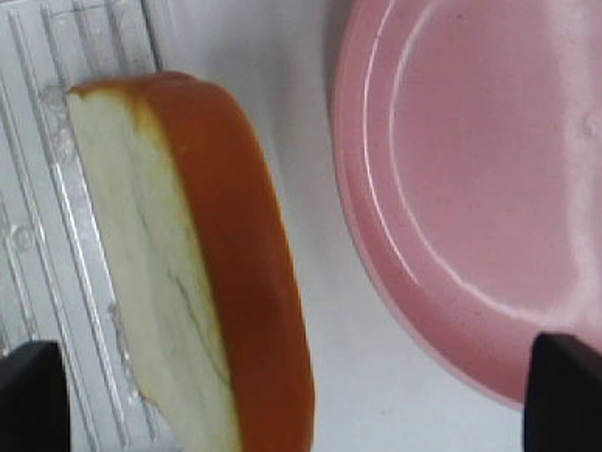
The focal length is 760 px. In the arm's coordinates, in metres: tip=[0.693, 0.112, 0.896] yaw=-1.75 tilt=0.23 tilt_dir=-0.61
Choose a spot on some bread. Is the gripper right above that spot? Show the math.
Bread: at (171, 157)
Where the gripper would land: (275, 324)
Offset right in the image ≈ -0.021 m
Offset up in the image ≈ 0.033 m
Image right, in the arm's axes = (cos(yaw), sin(yaw)) = (cos(-1.75), sin(-1.75)) = (-0.178, -0.984)
Image up, in the arm's axes = (-sin(yaw), cos(yaw)) = (0.984, -0.178)
Move = offset right × image right + offset up × image up = -0.021 × (-0.178, -0.984) + 0.033 × (0.984, -0.178) = (0.036, 0.015) m
New position = tip + move = (0.693, 0.112) + (0.036, 0.015) = (0.729, 0.127) m
Distance to move = √(0.036² + 0.015²) = 0.039 m
Lined up (within 0.02 m)? 0.039 ≥ 0.02, so no
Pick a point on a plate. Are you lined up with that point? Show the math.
Plate: at (565, 115)
Where the gripper would land: (275, 324)
Offset right in the image ≈ 0.119 m
Offset up in the image ≈ 0.036 m
Image right, in the arm's axes = (cos(yaw), sin(yaw)) = (cos(-1.75), sin(-1.75)) = (-0.178, -0.984)
Image up, in the arm's axes = (-sin(yaw), cos(yaw)) = (0.984, -0.178)
Move = offset right × image right + offset up × image up = 0.119 × (-0.178, -0.984) + 0.036 × (0.984, -0.178) = (0.014, -0.124) m
New position = tip + move = (0.693, 0.112) + (0.014, -0.124) = (0.707, -0.012) m
Distance to move = √(0.014² + (-0.124)²) = 0.125 m
Lined up (within 0.02 m)? 0.125 ≥ 0.02, so no
